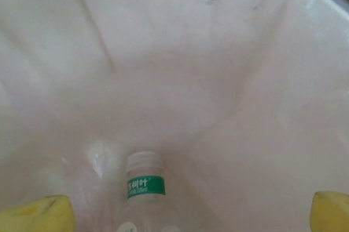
What offset, measured in the gripper's frame, separates the fingertips from the bin at 171,21? Report lengths in millimetres. Roughly is fine. Digits only. Use signs: + is right and down and forward. -9, -39, +84
